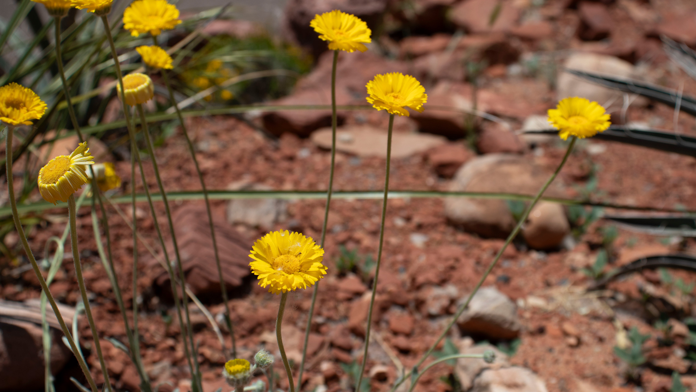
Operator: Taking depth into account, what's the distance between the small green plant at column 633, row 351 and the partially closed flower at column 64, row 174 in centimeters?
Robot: Approx. 55.2 cm
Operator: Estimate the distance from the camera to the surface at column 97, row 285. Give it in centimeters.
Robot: Approx. 67.0 cm
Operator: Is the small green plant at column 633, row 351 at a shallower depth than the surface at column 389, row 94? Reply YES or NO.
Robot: NO
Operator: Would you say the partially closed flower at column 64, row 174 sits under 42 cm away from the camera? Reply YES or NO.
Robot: YES
